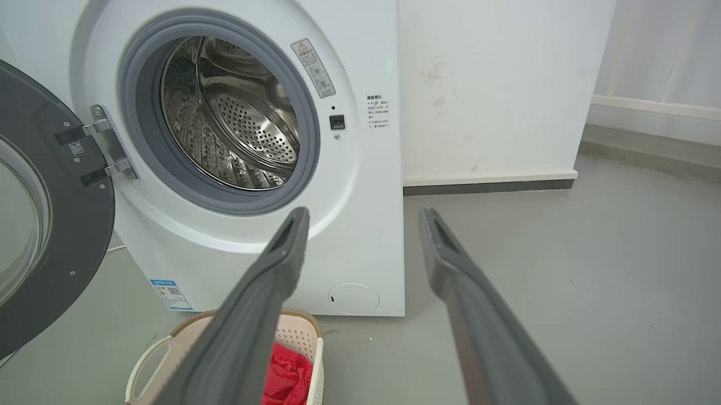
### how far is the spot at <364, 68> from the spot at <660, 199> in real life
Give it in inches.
47.4 in

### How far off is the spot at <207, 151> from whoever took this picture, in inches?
30.2 in

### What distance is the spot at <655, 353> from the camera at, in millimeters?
525 mm

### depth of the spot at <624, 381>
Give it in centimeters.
49.4 cm

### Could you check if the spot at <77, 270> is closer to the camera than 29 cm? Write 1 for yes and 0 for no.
0

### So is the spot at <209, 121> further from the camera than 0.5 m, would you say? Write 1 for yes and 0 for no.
1

